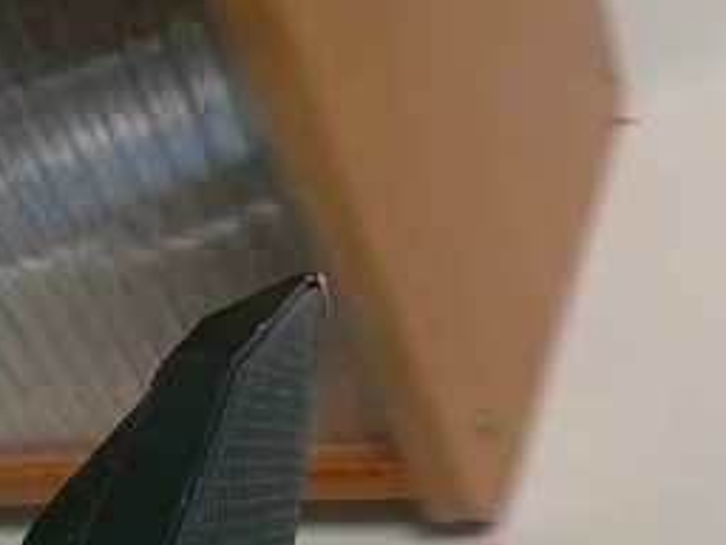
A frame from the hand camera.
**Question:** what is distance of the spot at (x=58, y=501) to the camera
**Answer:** 78 millimeters

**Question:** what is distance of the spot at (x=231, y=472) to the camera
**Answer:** 85 millimeters

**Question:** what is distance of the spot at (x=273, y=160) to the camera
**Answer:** 171 millimeters

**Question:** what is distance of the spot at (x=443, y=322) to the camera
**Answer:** 191 millimeters

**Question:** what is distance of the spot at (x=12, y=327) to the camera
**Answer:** 220 millimeters

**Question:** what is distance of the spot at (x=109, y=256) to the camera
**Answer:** 202 millimeters

